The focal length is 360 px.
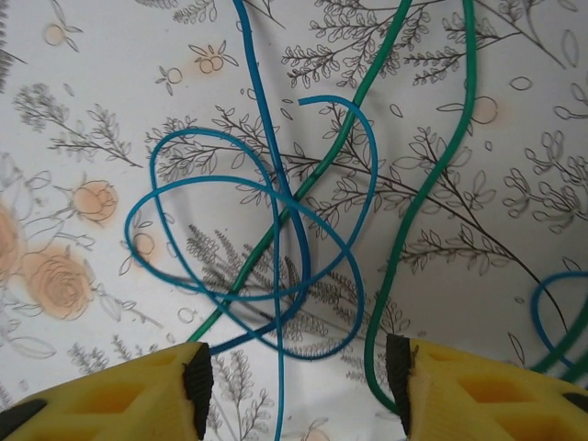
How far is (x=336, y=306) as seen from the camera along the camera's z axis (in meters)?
0.129

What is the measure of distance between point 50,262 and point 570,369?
196mm

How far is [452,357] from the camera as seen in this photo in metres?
0.077

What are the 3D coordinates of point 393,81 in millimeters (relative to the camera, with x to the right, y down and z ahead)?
(33, -47, 120)

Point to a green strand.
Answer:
[413,211]

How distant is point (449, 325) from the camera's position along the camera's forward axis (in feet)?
0.407

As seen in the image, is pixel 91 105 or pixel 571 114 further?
pixel 91 105

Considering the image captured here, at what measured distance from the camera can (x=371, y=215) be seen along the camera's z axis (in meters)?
0.125

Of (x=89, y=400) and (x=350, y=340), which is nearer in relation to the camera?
(x=89, y=400)

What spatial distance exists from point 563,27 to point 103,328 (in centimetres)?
19.6

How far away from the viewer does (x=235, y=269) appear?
0.439 ft

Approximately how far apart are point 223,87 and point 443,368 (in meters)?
0.111

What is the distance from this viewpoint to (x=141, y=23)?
13.1 cm

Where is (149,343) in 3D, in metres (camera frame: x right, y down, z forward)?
(-0.059, 0.049, 0.142)

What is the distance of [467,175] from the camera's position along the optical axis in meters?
0.119

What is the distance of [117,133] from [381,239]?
0.350 feet

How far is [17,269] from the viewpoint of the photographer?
148 mm
